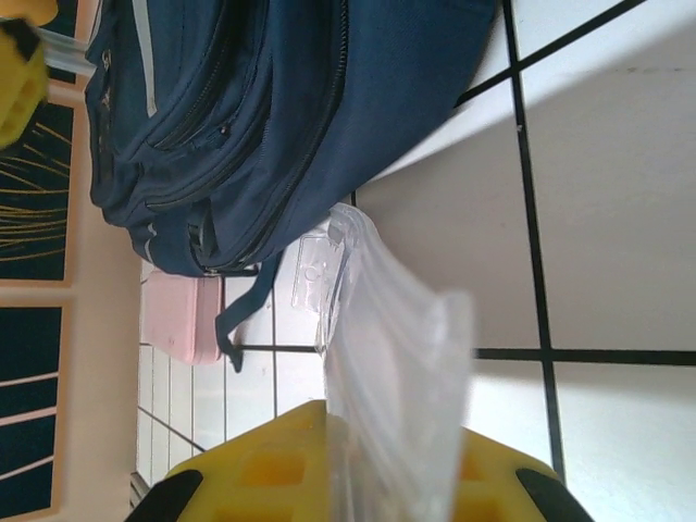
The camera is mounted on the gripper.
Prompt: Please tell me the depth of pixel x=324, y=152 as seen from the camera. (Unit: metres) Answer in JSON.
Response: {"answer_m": 0.183}

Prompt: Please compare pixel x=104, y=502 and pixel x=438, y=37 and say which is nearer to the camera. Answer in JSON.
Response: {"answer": "pixel x=438, y=37"}

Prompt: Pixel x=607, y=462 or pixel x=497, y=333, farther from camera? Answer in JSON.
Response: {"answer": "pixel x=497, y=333"}

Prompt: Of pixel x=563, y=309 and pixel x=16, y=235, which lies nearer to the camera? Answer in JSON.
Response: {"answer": "pixel x=563, y=309"}

